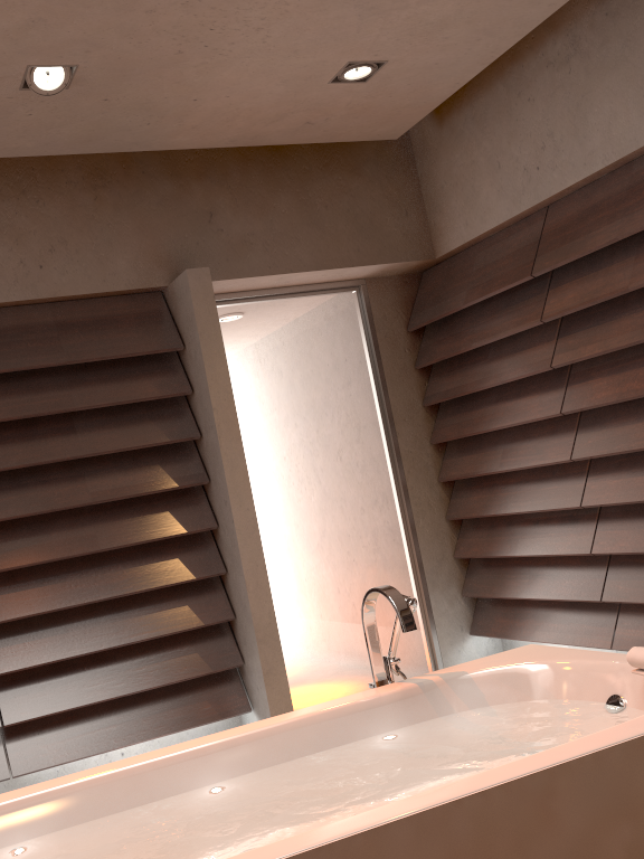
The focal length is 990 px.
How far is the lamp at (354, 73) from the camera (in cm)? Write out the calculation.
Endpoints: (331, 81), (384, 62)
Real span ≈ 20.8 cm
Span in the image = √((384 - 331)² + (81 - 62)²) = 56 px
Depth = focal length · real span / span in the image = 990 · 20.8 / 56 = 367.7 cm
